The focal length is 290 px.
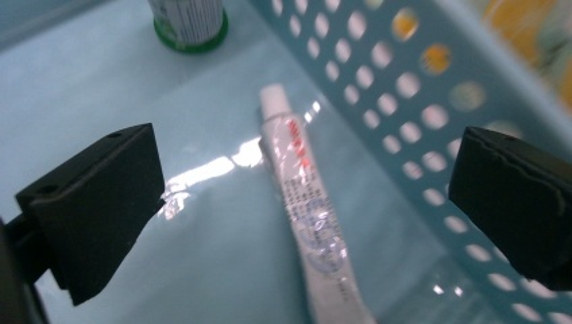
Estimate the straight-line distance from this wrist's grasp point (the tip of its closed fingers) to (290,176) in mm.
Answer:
23

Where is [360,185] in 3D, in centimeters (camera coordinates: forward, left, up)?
(15.0, -3.8, -1.2)

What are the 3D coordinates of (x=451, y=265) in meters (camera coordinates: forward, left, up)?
(0.144, -0.082, -0.051)

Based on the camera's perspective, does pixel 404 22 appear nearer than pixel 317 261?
Yes

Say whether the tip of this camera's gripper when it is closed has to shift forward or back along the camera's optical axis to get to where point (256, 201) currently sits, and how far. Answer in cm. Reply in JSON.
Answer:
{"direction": "forward", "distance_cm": 3.5}

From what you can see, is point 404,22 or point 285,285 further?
point 285,285

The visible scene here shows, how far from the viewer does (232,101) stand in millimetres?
154

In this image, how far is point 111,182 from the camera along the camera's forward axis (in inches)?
2.59

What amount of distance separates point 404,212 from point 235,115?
3.92 inches

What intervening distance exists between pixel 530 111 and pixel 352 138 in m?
0.083

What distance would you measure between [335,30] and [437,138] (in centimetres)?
6.0

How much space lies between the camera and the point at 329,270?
121 mm

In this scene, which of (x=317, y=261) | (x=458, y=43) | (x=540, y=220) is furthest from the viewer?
(x=317, y=261)

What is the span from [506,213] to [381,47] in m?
0.069

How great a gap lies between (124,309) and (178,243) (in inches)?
1.39

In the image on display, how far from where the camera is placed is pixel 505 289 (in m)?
0.125

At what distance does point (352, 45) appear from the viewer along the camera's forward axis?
118 mm

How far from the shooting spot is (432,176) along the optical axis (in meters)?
0.123

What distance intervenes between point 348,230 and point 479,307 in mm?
73

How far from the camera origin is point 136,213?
0.075 m

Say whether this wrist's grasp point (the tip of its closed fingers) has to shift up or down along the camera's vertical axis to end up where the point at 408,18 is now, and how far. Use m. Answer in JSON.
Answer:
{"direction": "up", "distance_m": 0.041}

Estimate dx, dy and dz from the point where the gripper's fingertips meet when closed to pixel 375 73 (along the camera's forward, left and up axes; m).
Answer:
(0.009, -0.031, 0.031)

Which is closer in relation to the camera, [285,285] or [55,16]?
[285,285]

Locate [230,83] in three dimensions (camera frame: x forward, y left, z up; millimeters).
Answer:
(156, 30, 42)

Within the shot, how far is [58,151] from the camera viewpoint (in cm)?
14.0

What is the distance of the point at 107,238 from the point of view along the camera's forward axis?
0.065 m

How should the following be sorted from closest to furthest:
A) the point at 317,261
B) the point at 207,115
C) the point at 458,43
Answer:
the point at 458,43
the point at 317,261
the point at 207,115
